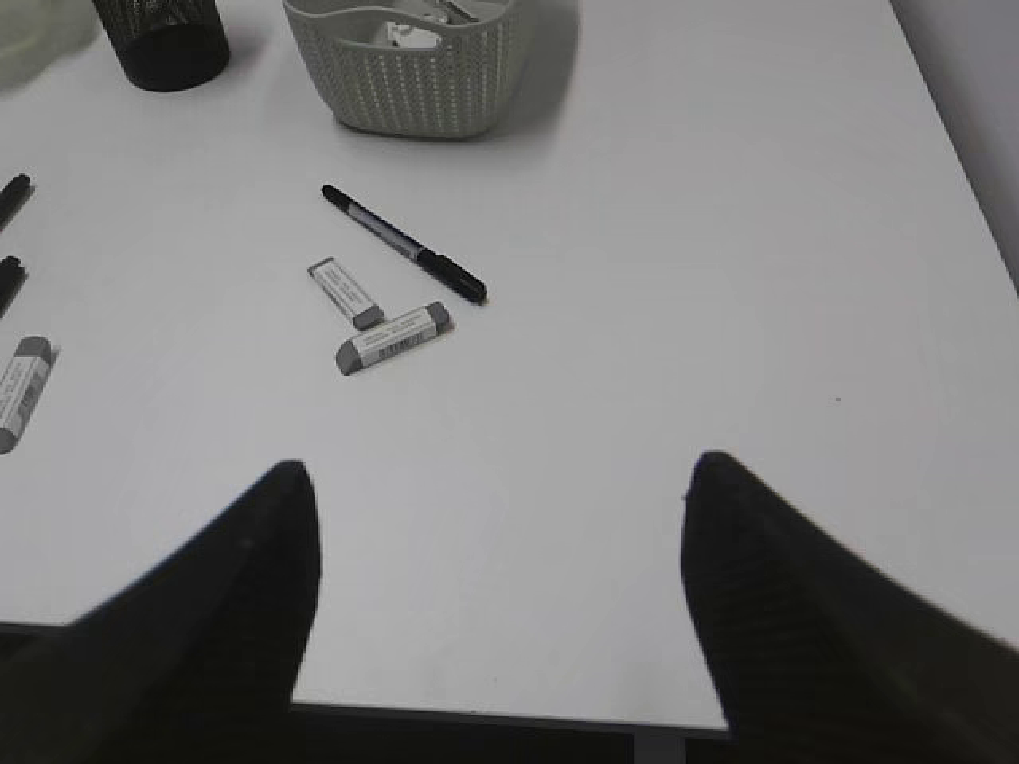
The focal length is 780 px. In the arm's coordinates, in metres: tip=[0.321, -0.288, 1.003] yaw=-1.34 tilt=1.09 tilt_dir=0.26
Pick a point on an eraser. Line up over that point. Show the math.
Eraser: at (398, 335)
Spot straight below the gripper: below the image
Error right in the image ≈ -0.064 m
Error up in the image ≈ 0.211 m
Image right, in the arm's axes = (cos(yaw), sin(yaw)) = (cos(-1.34), sin(-1.34)) = (0.229, -0.973)
Image up, in the arm's axes = (-sin(yaw), cos(yaw)) = (0.973, 0.229)
Move = error right × image right + error up × image up = -0.064 × (0.229, -0.973) + 0.211 × (0.973, 0.229) = (0.191, 0.111) m
New position = tip + move = (0.321, -0.288) + (0.191, 0.111) = (0.512, -0.177) m
Distance to move = √(0.191² + 0.111²) = 0.221 m
Lined up already (within 0.02 m)? 0.221 ≥ 0.02, so no
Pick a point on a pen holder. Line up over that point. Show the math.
Pen holder: at (398, 70)
Spot straight below the gripper: below the image
Error right in the image ≈ -0.067 m
Error up in the image ≈ 0.377 m
Image right, in the arm's axes = (cos(yaw), sin(yaw)) = (cos(-1.34), sin(-1.34)) = (0.229, -0.973)
Image up, in the arm's axes = (-sin(yaw), cos(yaw)) = (0.973, 0.229)
Move = error right × image right + error up × image up = -0.067 × (0.229, -0.973) + 0.377 × (0.973, 0.229) = (0.351, 0.152) m
New position = tip + move = (0.321, -0.288) + (0.351, 0.152) = (0.672, -0.136) m
Distance to move = √(0.351² + 0.152²) = 0.382 m
Lined up already (within 0.02 m)? 0.382 ≥ 0.02, so no
